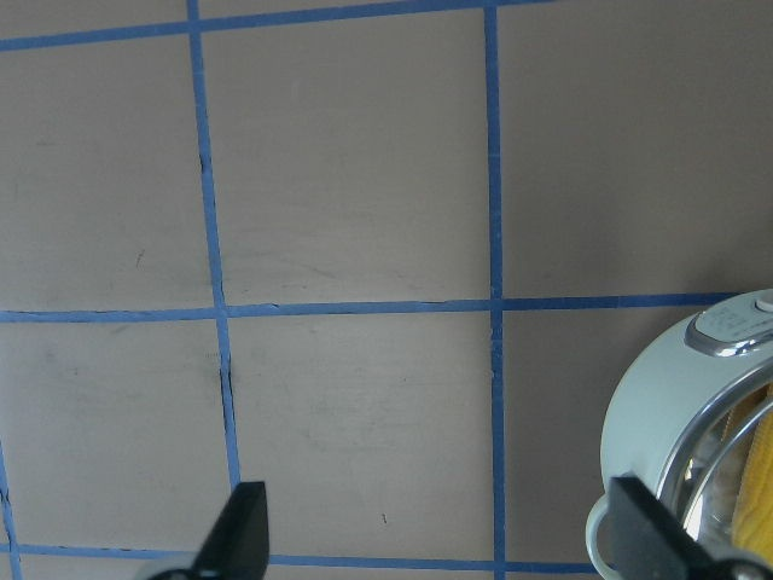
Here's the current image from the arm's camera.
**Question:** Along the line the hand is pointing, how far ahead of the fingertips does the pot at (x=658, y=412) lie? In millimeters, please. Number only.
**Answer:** 198

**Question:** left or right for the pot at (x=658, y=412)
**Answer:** right

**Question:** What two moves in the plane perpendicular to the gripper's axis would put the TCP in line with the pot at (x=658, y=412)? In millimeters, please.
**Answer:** 162 right; 42 down

